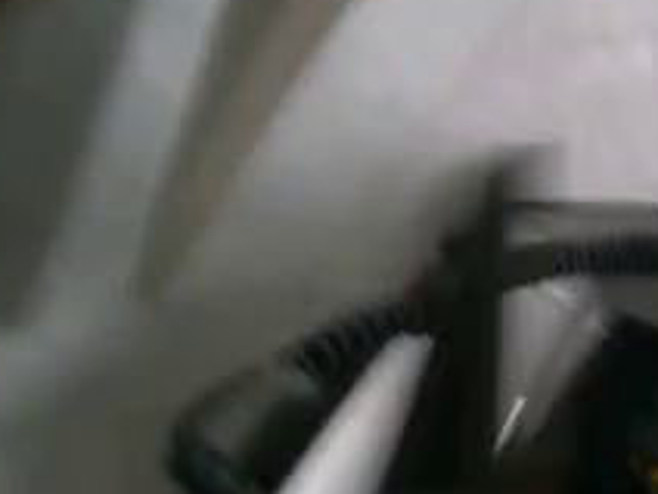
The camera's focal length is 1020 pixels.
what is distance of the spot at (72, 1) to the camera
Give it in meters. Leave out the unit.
0.764

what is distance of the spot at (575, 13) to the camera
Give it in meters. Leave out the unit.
0.894

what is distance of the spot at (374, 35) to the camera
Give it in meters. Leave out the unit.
0.829

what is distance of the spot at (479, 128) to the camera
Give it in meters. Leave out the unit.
0.836

